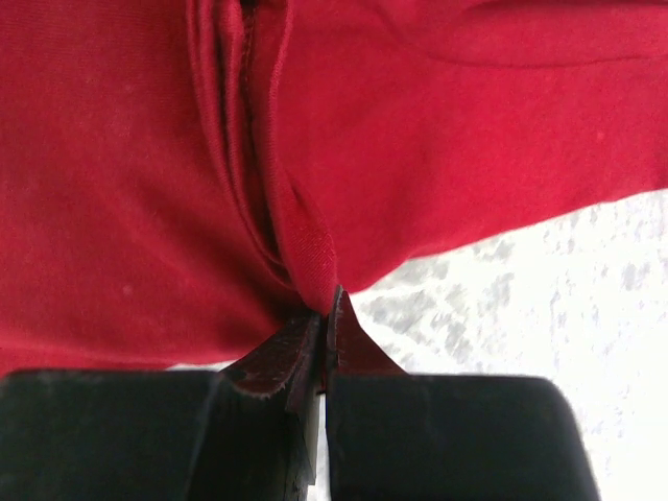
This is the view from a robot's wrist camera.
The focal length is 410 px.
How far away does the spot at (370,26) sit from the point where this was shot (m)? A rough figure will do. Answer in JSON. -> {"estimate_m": 0.15}
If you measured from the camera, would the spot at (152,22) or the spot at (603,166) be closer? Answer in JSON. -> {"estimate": "spot at (152,22)"}
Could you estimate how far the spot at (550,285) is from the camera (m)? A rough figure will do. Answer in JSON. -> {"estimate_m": 0.26}
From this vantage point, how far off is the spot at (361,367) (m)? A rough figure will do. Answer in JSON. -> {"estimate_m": 0.08}
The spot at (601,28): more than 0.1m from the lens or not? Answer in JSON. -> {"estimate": true}
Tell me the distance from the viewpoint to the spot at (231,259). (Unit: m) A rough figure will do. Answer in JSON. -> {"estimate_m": 0.15}
